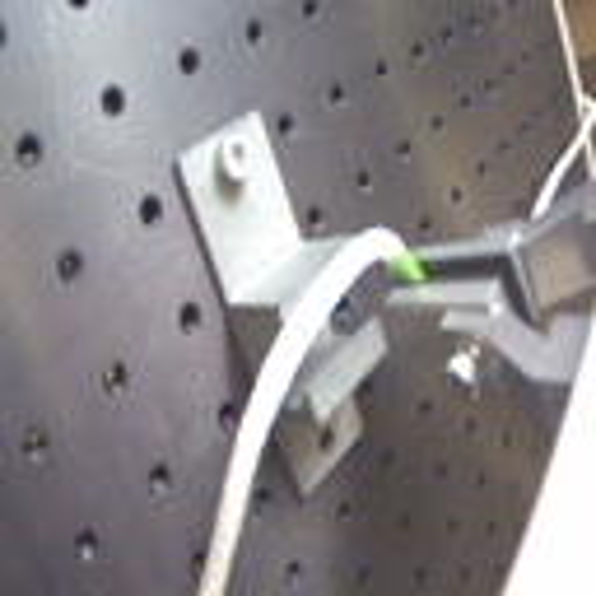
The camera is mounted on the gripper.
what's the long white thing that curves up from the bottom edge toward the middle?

it's a white cable.

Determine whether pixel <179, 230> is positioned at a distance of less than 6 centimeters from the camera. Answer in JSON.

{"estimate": false}

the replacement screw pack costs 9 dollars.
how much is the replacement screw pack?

9 dollars

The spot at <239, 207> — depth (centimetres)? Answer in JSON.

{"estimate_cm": 13}

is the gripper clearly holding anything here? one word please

no

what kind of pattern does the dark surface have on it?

it has rows of small round holes spread across it.

